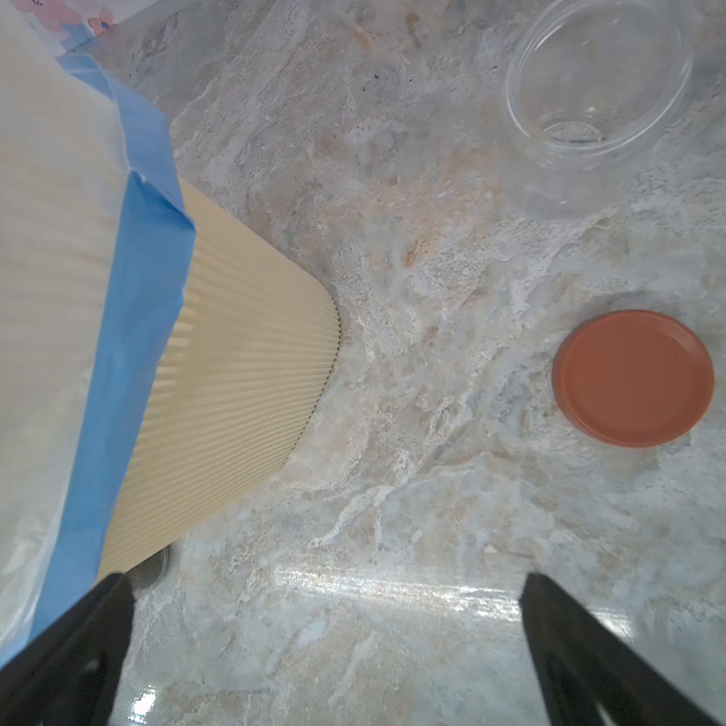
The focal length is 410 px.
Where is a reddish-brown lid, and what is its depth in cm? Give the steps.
Location: (634, 364)
Opposite edges: (633, 310), (633, 446)
Size in the image = 446 - 310 = 136 px
Real size ≈ 8.2 cm
Distance = focal length × real size / size in the image = 410 × 8.2 / 136 = 24.7 cm
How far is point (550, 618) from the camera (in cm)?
8.2
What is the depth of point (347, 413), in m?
0.349
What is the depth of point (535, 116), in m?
0.299
